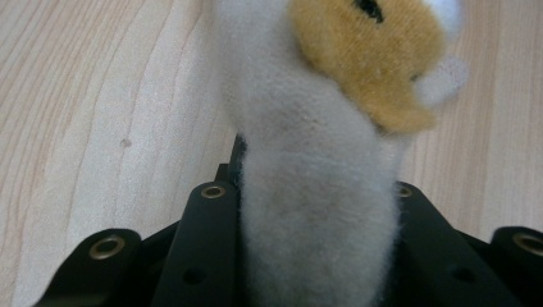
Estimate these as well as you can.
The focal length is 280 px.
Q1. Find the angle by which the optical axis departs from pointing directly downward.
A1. 15°.

